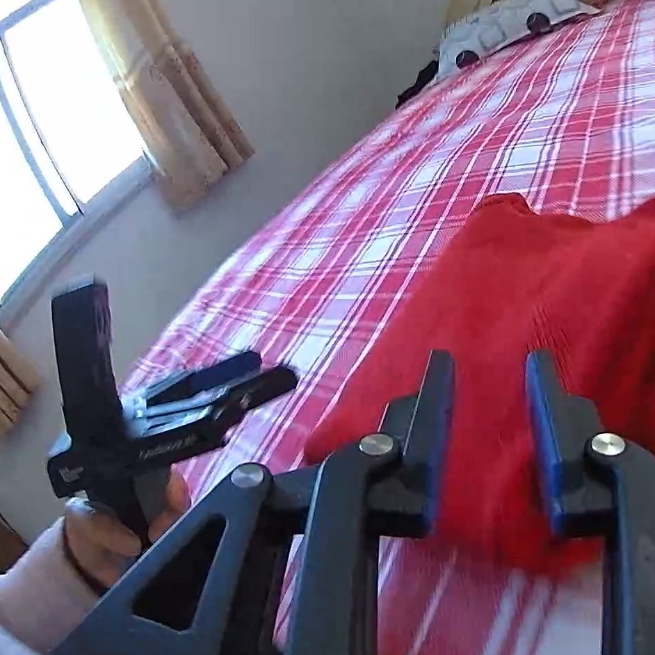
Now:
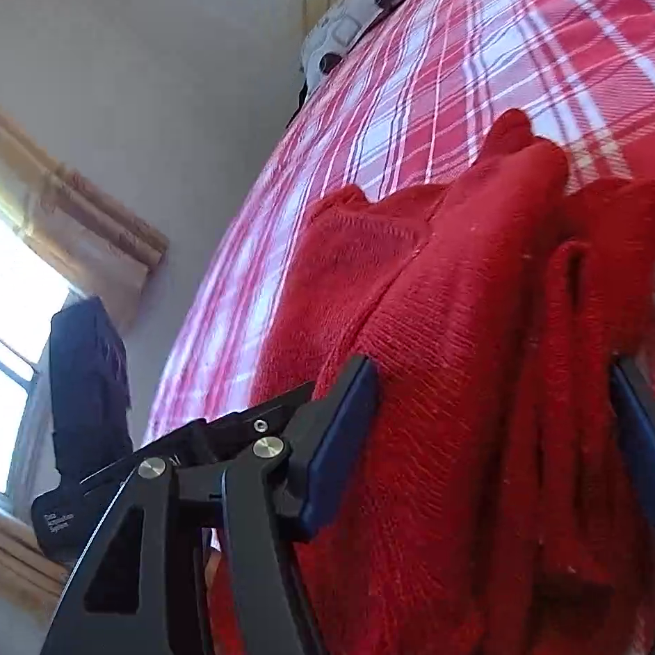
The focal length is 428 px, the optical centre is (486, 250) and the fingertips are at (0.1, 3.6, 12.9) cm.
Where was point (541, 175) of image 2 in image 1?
out of view
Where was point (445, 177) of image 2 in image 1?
[588, 215]
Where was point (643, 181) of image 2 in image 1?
out of view
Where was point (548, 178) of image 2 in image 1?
out of view
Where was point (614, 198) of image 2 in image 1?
out of view
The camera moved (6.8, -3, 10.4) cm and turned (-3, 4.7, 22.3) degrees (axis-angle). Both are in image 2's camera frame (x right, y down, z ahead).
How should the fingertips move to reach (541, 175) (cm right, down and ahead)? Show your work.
In image 1: out of view, so can't triangulate
Depth by eye ≈ 14.9 cm
Right of the camera = (x - centre x) · depth / focal length = (541 - 486) · 14.9 / 428 = 1.9 cm
Down from the camera = (y - centre y) · depth / focal length = (175 - 250) · 14.9 / 428 = -2.6 cm
From the fingertips = (right, down, depth) - fingertips = (1.9, -2.6, 14.9) - (0.1, 3.6, 12.9) = (1.8, -6.2, 2.0) cm
If I closed now, would that point be between the fingertips? no
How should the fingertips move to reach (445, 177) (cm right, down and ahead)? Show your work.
In image 1: (588, 215)
Lens distortion: small
Without the rotation = (588, 215) rotated by (3, -4.7, -22.3) degrees = (528, 164)
Shift in x = 528 - 445 = 83 px
Pixels from centre = 528 - 486 = 42 px
Depth = (focal length · move right - pixels from centre · move ahead) / shift = (428 · 6.8 - 42 · 10.4) / 83 = (2910.4 - 436.8) / 83 = 2473.6 / 83 = 29.8 cm
Right of the camera = (x - centre x) · depth / focal length = (445 - 486) · 29.8 / 428 = -2.9 cm
Down from the camera = (y - centre y) · depth / focal length = (177 - 250) · 29.8 / 428 = -5.1 cm
From the fingertips = (right, down, depth) - fingertips = (-2.9, -5.1, 29.8) - (0.1, 3.6, 12.9) = (-3.0, -8.7, 16.9) cm
If I closed now, would that point be between the fingertips? no
